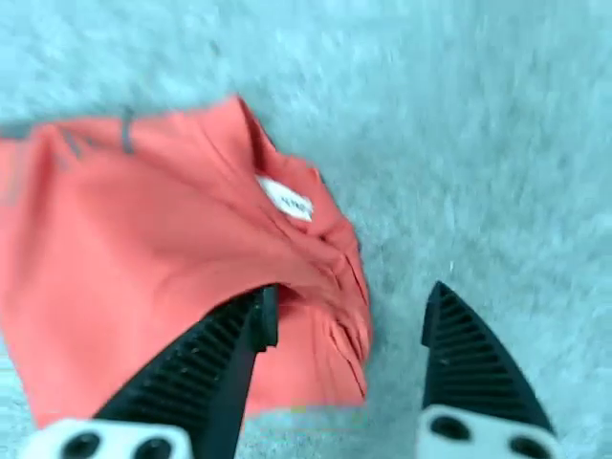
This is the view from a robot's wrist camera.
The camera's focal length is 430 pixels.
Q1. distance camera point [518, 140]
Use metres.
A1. 0.202m.

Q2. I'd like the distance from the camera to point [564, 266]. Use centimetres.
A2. 22.0cm.

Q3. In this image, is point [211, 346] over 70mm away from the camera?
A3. Yes.

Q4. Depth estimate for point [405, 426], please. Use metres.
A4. 0.234m.

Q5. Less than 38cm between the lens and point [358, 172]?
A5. Yes.

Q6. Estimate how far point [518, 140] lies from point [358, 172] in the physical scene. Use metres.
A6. 0.076m.

